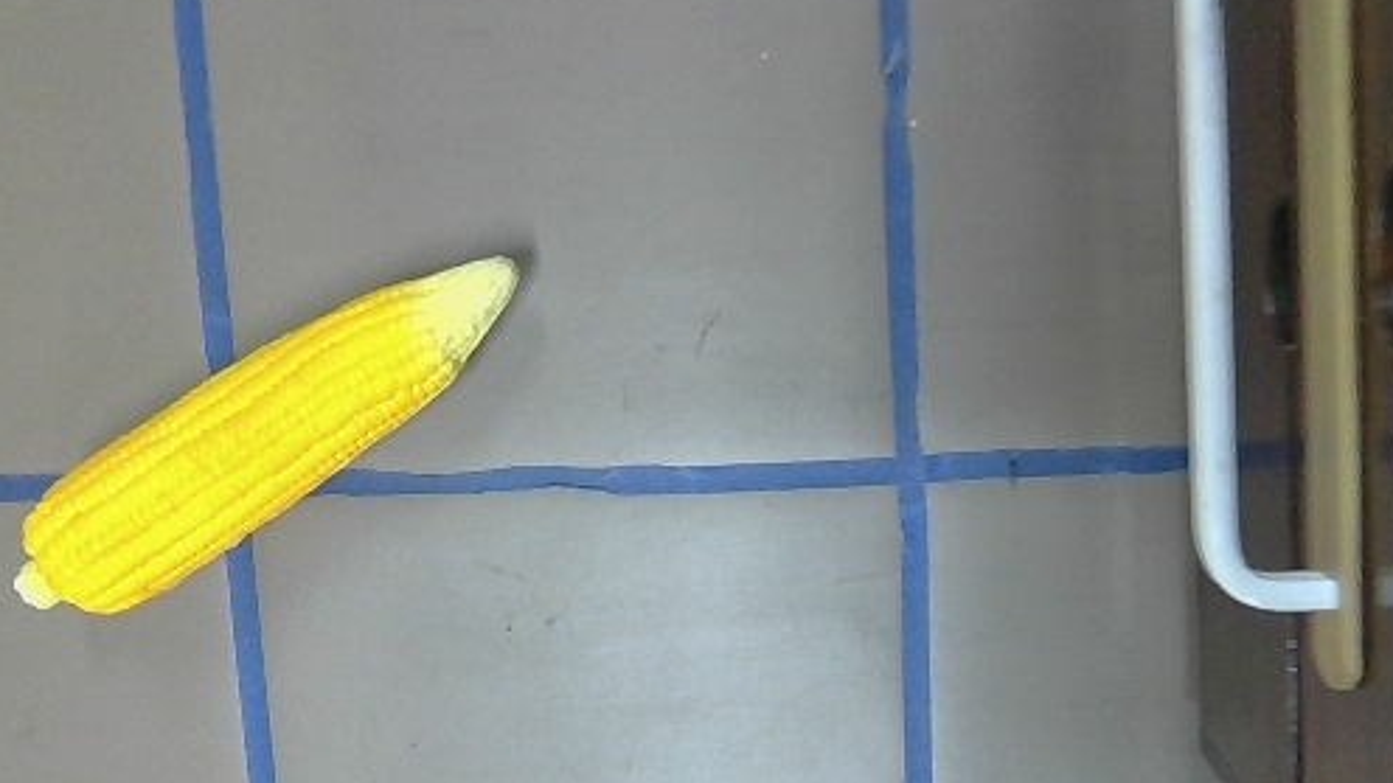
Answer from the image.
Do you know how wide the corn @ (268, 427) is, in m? 0.047 m.
